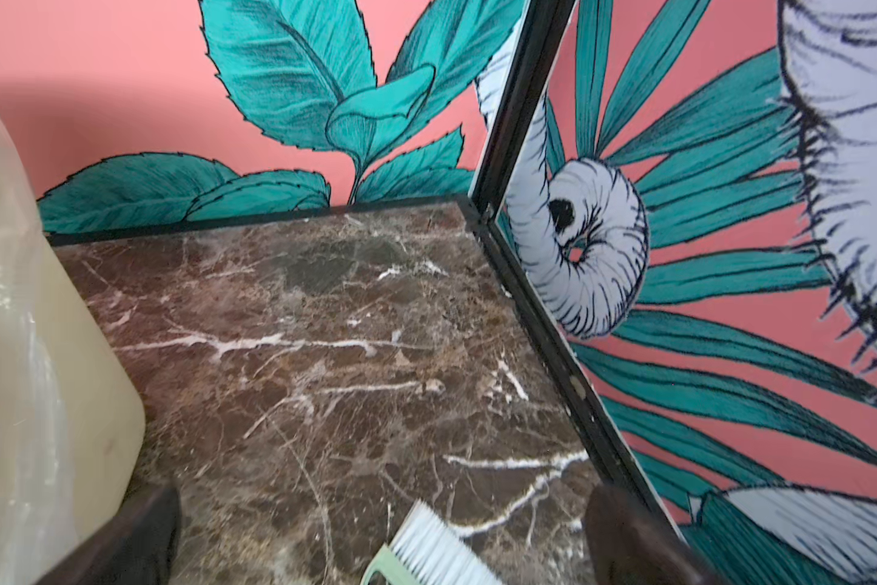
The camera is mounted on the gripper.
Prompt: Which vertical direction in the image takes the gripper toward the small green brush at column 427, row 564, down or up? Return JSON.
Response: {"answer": "down"}

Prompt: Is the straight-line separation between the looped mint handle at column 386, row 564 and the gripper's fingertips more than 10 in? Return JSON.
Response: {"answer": false}

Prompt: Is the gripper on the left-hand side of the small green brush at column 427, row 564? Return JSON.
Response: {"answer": true}

